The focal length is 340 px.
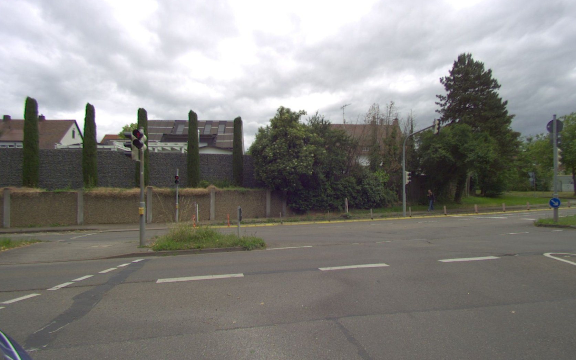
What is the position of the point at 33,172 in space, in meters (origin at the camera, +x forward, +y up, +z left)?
(22.69, 0.52, 16.80)

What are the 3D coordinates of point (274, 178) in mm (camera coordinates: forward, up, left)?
(24804, 71, 983)

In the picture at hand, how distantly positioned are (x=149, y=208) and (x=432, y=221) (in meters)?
17.3

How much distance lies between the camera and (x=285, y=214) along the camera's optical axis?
84.3 feet

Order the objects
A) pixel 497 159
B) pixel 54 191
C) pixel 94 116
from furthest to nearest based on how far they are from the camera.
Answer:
pixel 497 159 → pixel 94 116 → pixel 54 191

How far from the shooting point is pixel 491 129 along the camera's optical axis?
34303 millimetres

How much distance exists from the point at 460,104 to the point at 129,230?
31.9 meters

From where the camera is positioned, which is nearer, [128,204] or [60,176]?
[128,204]

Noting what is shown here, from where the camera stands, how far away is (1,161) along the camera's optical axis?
2334 centimetres

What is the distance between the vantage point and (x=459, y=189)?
3590cm

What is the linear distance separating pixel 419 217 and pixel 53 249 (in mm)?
20565

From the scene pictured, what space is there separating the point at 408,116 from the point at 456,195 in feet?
35.0

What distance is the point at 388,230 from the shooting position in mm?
14250

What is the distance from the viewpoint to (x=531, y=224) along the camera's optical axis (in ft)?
50.9

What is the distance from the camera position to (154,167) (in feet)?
85.1

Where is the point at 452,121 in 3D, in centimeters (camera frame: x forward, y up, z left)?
(3537, 582, -1693)

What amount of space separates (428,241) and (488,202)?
31964 millimetres

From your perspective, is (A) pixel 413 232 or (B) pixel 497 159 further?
(B) pixel 497 159

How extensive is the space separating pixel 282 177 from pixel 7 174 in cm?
1874

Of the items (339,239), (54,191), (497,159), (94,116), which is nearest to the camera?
(339,239)

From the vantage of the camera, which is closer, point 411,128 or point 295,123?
point 295,123

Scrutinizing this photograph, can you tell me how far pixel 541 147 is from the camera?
55.5m

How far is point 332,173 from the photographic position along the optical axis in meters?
27.0
